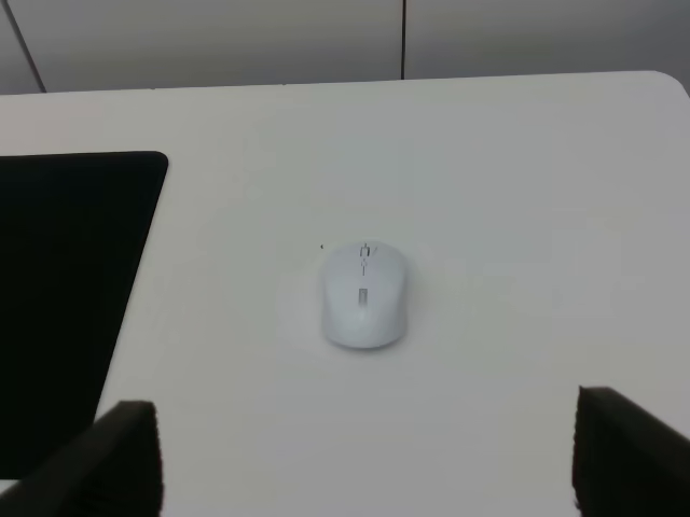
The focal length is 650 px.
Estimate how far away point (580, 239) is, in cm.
51.2
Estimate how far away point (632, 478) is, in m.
0.097
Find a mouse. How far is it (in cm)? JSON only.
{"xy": [364, 274], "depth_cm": 47.2}
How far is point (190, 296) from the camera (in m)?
0.489
